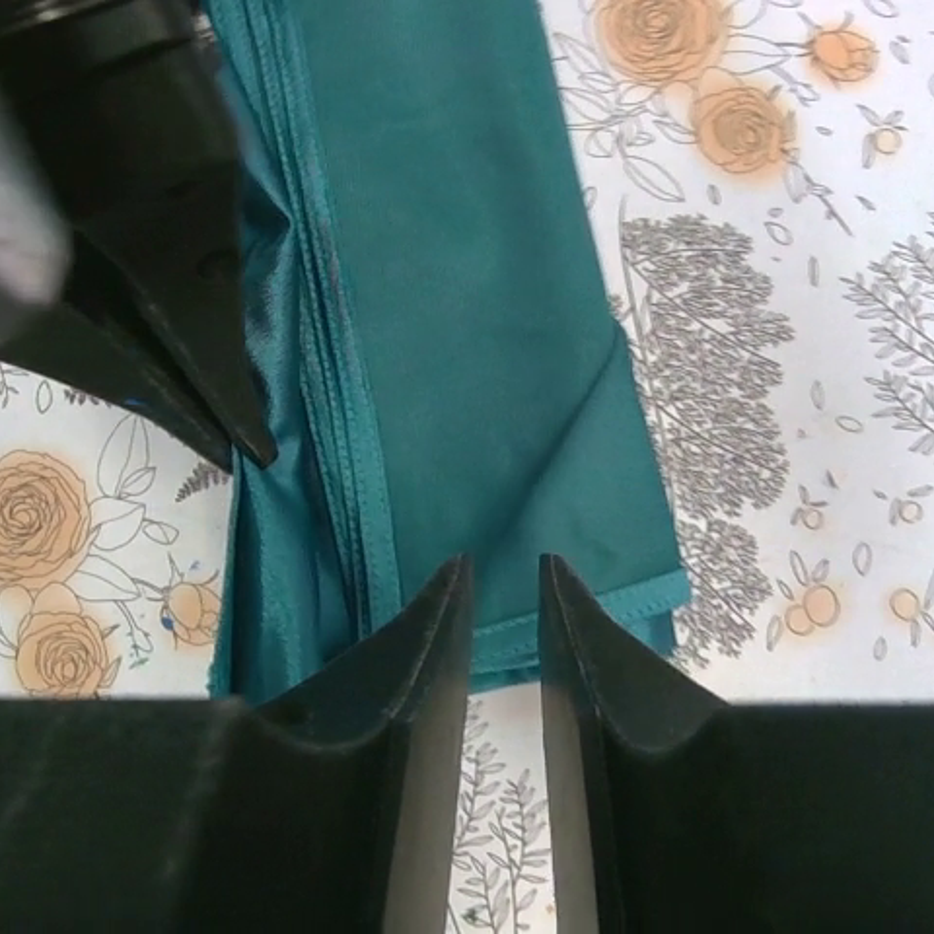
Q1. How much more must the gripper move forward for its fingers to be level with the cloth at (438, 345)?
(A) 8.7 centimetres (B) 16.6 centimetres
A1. A

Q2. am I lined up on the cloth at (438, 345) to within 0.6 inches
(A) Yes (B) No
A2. B

